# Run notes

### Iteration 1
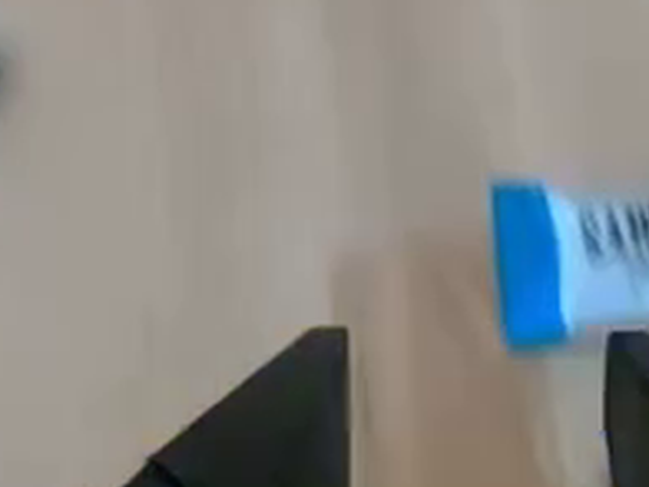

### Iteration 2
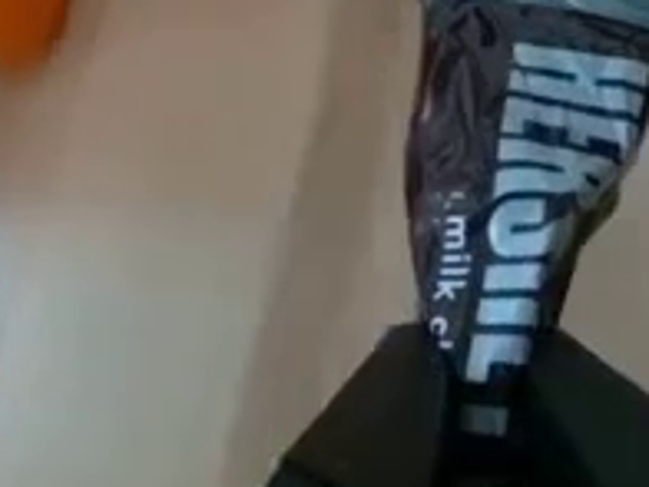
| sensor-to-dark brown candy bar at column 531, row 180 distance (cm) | 9.6 |
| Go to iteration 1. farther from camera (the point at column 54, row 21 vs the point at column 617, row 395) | point at column 54, row 21 |
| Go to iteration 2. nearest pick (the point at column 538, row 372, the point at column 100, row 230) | point at column 538, row 372 |
